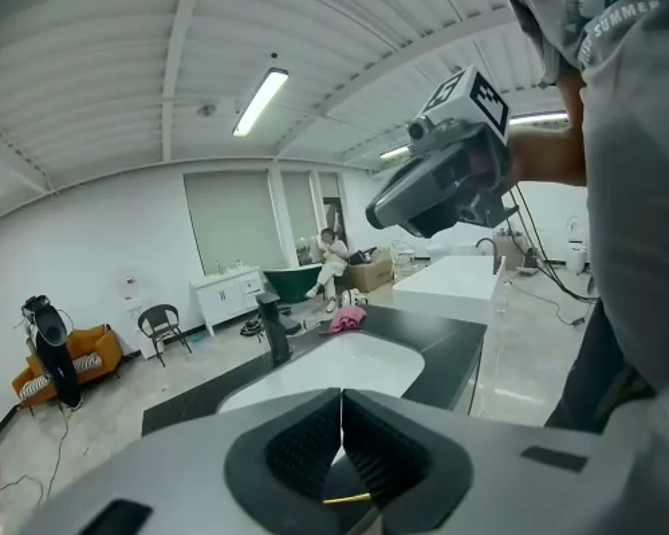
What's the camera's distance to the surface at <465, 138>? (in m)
Close to 0.15 m.
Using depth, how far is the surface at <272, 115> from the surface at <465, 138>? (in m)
roughly 3.20 m
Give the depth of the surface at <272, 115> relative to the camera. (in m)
The depth is 2.46 m.
